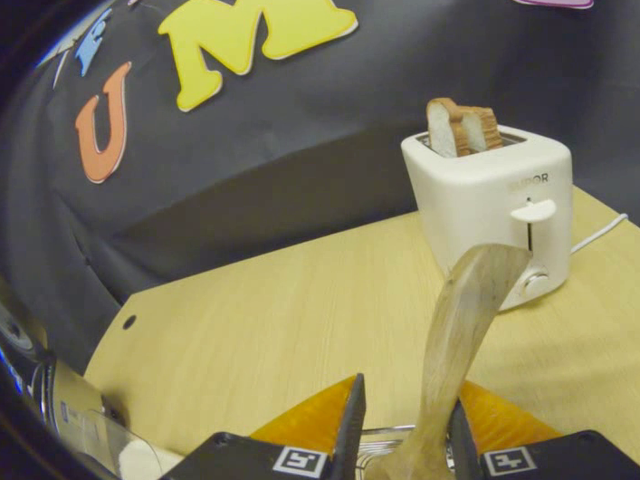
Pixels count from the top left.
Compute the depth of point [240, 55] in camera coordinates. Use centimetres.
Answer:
38.1 cm.
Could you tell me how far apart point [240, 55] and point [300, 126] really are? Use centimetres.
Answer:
19.1 cm.
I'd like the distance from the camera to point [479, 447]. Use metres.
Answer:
0.061 m.
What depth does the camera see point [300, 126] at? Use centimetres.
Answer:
42.8 cm.
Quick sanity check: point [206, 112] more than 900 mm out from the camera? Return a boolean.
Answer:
False
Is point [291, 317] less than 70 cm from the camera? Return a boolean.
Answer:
True
